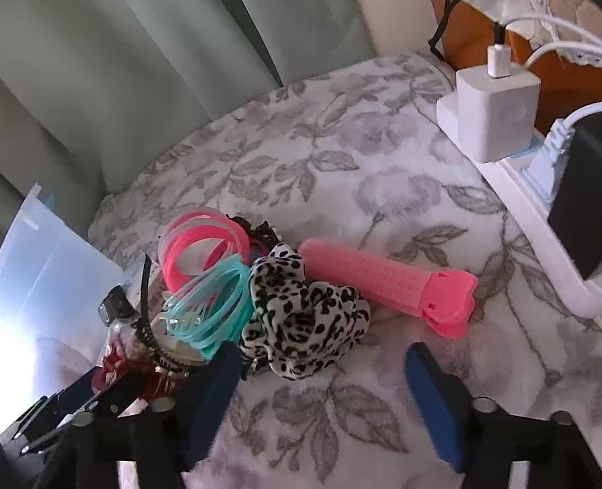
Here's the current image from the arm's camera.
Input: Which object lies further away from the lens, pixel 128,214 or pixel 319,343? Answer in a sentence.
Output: Pixel 128,214 is further away.
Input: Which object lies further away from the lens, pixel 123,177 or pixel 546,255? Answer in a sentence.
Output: Pixel 123,177 is further away.
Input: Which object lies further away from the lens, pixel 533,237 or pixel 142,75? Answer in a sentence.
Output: Pixel 142,75 is further away.
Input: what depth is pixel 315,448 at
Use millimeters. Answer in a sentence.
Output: Its depth is about 132 millimeters.
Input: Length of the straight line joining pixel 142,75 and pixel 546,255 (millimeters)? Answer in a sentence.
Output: It's about 464 millimeters.
